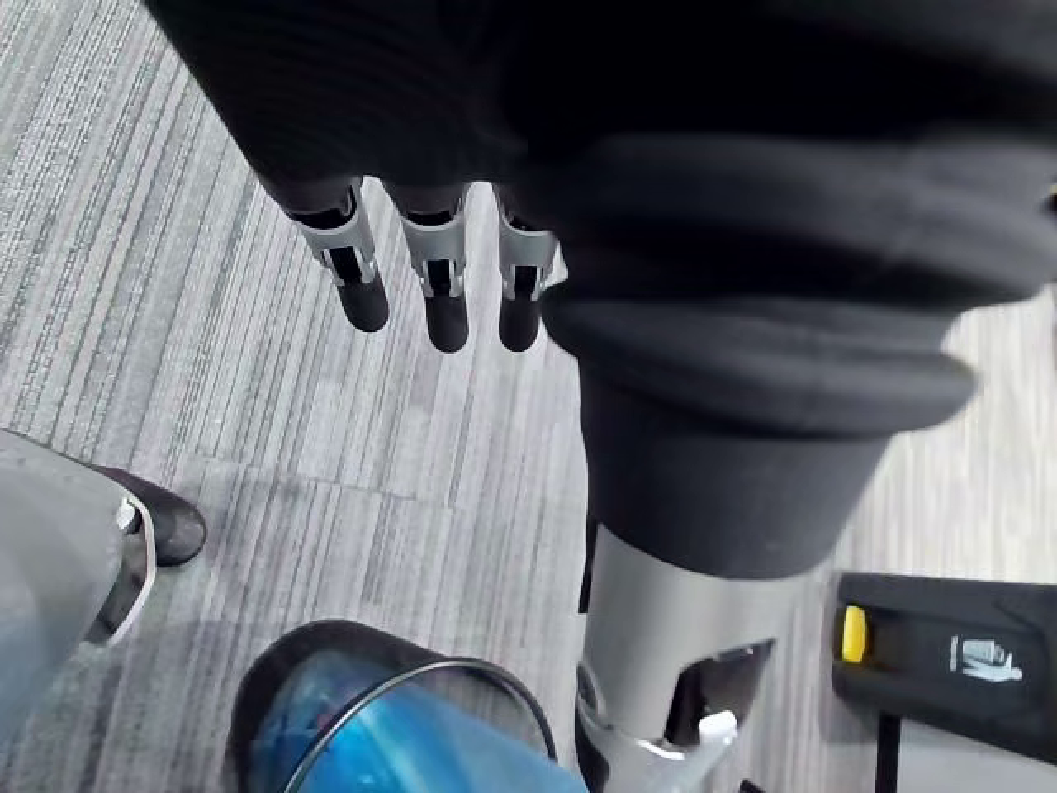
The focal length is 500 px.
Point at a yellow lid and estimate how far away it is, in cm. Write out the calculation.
Pixel: (853, 643)
Edges: (854, 607), (854, 663)
Span in the image = 663 - 607 = 56 px
True span ~ 12.8 cm
Distance = focal length * true span / span in the image = 500 * 12.8 / 56 = 114.3 cm
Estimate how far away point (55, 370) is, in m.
0.405
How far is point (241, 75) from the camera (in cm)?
6.3
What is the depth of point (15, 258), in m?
0.396
